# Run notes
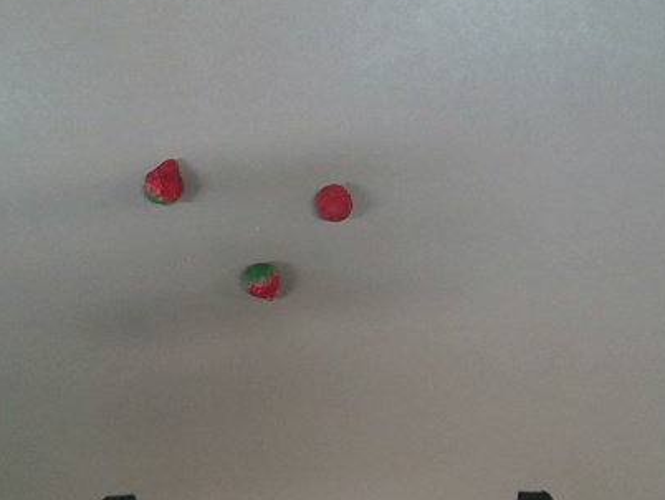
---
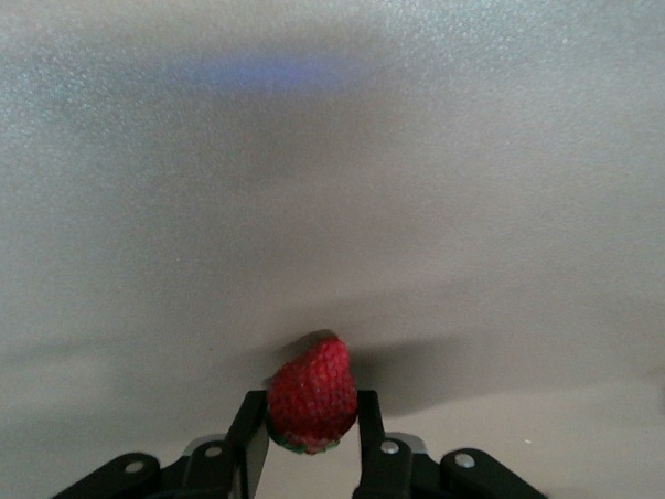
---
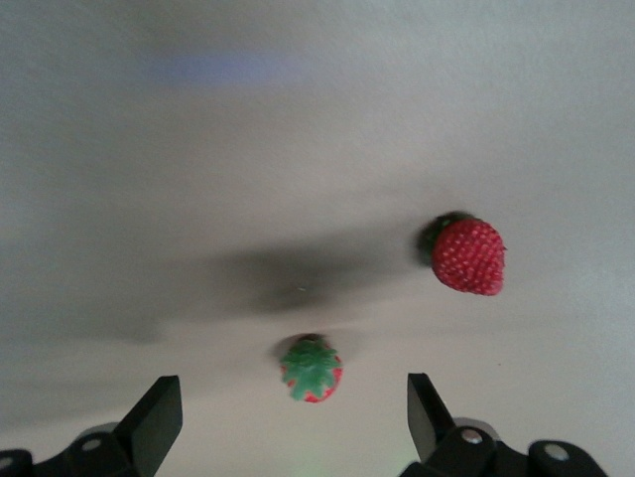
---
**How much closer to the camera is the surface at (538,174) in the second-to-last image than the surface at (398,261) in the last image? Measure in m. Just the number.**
0.058

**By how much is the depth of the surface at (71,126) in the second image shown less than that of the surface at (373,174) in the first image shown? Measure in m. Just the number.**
0.441

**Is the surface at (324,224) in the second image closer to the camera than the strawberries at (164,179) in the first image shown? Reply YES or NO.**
YES

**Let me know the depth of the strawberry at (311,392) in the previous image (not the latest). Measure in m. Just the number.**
0.136

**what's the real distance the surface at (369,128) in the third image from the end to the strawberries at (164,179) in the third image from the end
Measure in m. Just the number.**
0.180

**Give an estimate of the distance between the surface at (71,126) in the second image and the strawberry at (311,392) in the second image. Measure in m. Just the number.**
0.104

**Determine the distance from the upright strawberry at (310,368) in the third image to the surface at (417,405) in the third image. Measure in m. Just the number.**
0.067

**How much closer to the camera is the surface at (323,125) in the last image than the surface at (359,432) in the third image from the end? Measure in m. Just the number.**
0.493

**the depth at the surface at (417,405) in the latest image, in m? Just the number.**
0.132

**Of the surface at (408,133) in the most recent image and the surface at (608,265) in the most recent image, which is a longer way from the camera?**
surface at (608,265) in the most recent image

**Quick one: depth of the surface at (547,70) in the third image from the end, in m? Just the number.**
0.523

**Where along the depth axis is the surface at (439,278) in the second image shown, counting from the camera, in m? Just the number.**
0.137

